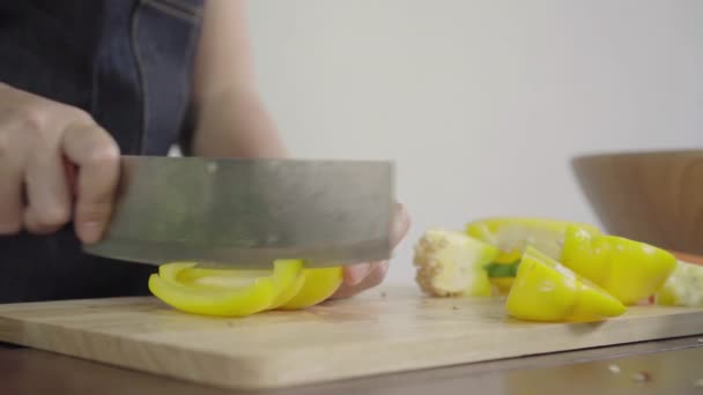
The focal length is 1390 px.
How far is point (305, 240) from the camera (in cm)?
86.2
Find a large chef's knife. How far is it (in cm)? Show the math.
Pixel: (249, 211)
Opposite edges: (112, 216), (392, 209)
Size in the image = √((392 - 112)² + (216 - 209)²) = 280 px
Actual size ≈ 17.5 cm
Depth = focal length × actual size / size in the image = 1390 × 17.5 / 280 = 86.9 cm
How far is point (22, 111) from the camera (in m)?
0.88
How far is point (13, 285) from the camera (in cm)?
110.0
